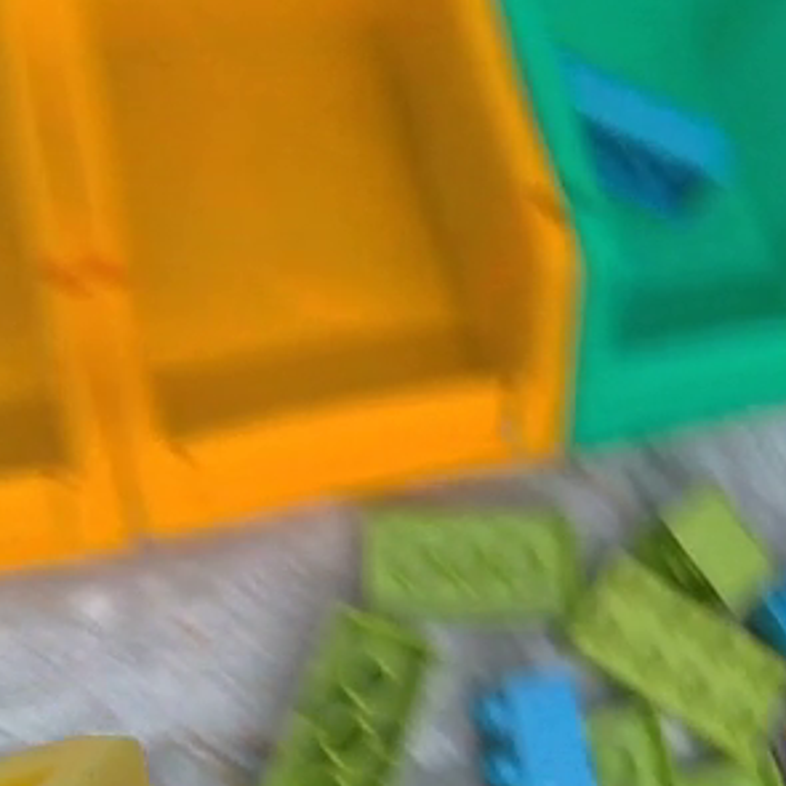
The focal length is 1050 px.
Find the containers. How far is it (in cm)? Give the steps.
Position in the image: (315, 459)
Endpoints: (85, 199), (526, 122)
Size in pixels = √((526 - 85)² + (199 - 122)²) = 448 px
Physical size ≈ 11.5 cm
Depth = focal length × physical size / size in pixels = 1050 × 11.5 / 448 = 27.0 cm
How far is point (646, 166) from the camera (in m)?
0.35
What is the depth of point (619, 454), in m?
0.34
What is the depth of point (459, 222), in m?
0.32
